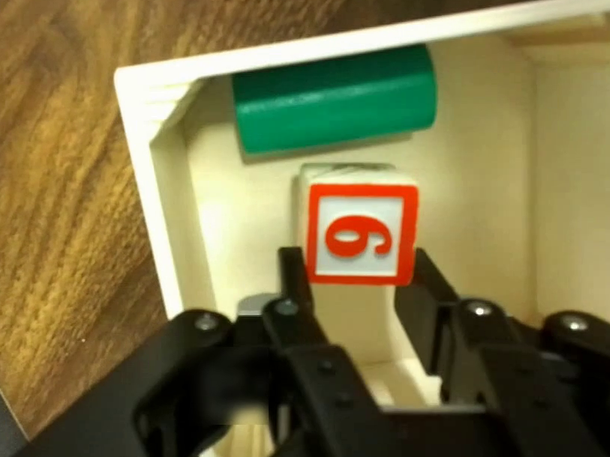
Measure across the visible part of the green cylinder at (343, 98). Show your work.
Actual span: about 6.1 cm
Opposite edges: (236, 116), (435, 84)
Span in pixels = sqrt((435 - 236)^2 + (116 - 84)^2) = 202 px
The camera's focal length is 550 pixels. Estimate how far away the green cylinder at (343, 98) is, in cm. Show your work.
Depth = focal length * actual span / span in pixels = 550 * 6.1 / 202 = 16.6 cm
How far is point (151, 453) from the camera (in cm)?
9.4
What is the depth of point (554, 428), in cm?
8.1
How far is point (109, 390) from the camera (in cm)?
9.7
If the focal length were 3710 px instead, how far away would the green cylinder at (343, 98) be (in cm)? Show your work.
Depth = focal length * actual span / span in pixels = 3710 * 6.1 / 202 = 112.0 cm
